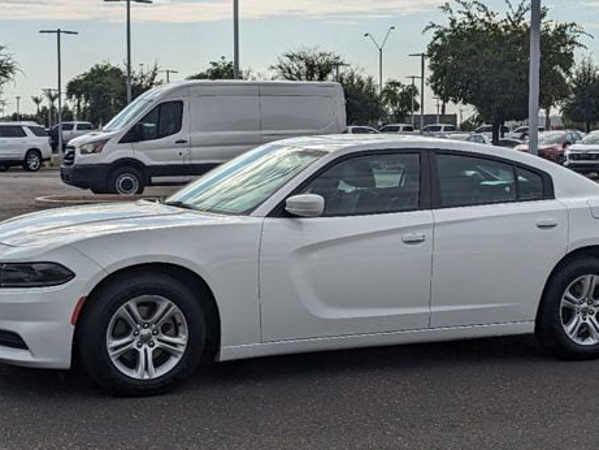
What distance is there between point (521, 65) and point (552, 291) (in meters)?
35.9

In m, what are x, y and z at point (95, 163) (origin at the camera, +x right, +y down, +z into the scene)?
(-3.75, -1.13, 19.55)

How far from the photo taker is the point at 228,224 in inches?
224

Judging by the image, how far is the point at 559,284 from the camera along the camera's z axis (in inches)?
250

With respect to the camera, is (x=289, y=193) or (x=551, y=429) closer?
(x=551, y=429)

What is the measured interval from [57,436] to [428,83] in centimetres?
4246

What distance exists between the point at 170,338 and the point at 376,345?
1176mm

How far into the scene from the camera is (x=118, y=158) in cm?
1959

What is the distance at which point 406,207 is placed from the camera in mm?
6108

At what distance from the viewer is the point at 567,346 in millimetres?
6335

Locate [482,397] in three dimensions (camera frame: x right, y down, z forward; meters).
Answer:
(0.96, 0.90, 5.53)

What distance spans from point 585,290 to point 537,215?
1.87 ft

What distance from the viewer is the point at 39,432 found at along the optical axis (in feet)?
15.7

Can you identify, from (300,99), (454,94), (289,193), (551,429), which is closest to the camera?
(551,429)

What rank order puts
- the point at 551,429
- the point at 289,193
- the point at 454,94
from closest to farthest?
the point at 551,429 < the point at 289,193 < the point at 454,94

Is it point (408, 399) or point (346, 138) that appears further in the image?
point (346, 138)

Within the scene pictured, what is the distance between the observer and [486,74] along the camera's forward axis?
4080cm

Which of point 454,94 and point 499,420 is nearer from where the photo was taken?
point 499,420

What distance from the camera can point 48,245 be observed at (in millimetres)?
5333

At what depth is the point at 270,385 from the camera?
18.9ft

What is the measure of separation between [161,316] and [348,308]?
1.04m

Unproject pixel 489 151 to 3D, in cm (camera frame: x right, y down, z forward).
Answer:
(116, -45, 649)

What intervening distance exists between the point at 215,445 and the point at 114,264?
1.19 metres
